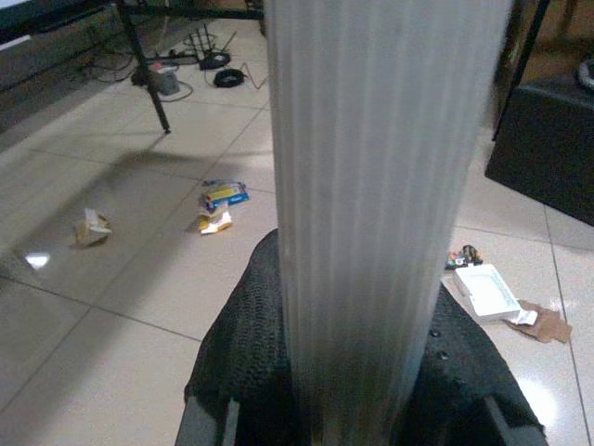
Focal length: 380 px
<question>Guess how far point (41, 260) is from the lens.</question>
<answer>105.0 centimeters</answer>
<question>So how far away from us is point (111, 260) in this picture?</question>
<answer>103.3 centimeters</answer>
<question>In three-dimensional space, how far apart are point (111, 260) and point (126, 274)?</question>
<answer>7.8 centimeters</answer>
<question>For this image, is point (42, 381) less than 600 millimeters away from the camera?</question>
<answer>Nope</answer>
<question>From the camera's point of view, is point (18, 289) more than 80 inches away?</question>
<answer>Nope</answer>
